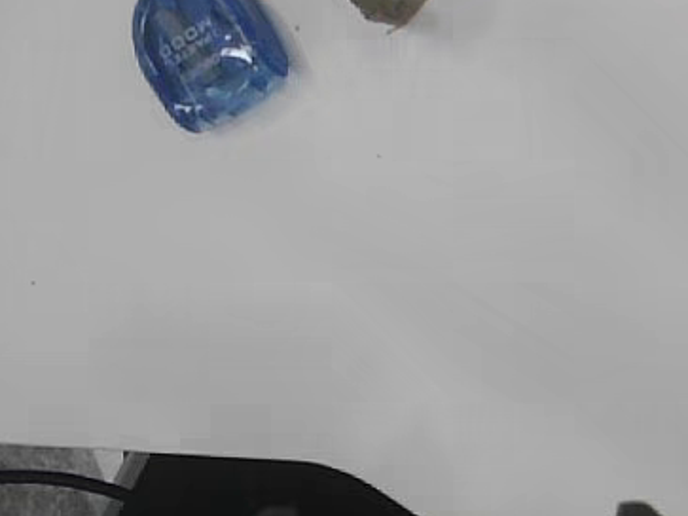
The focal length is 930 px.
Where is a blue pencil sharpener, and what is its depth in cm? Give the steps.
Position in the image: (207, 42)
Opposite edges: (147, 79), (261, 8)
Size in pixels = sqrt((261 - 147)**2 + (79 - 8)**2) = 134 px
True size ~ 3.8 cm
Depth = focal length * true size / size in pixels = 930 * 3.8 / 134 = 26.4 cm
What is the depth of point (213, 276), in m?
0.29
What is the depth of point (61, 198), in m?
0.30
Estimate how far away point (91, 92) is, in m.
0.28
